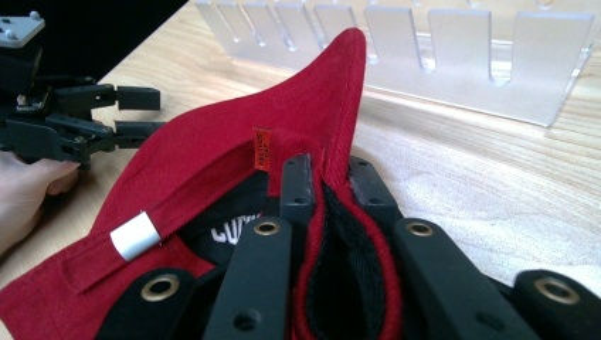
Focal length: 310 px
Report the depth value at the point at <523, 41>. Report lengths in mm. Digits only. 137
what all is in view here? A red fabric cap, black gripper fingers, a clear slotted plastic strip, part of a hand by a second black gripper, and a light wood surface.
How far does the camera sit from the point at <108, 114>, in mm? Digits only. 375
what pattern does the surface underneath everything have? It has a light wood grain with fine streaks.
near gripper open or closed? closed on folded fabric
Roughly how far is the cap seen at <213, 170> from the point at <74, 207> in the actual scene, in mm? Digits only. 199
